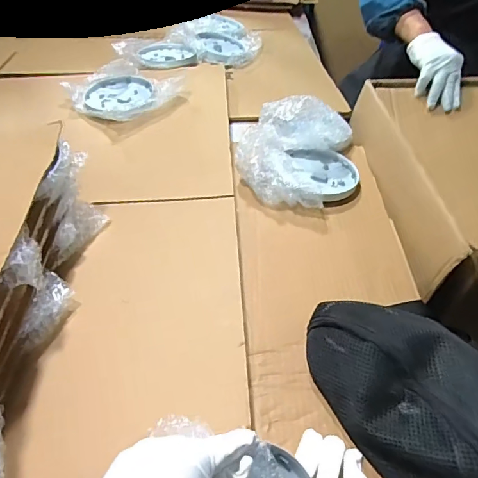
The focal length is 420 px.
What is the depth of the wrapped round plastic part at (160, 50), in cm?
97.4
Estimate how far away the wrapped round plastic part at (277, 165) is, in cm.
68.6
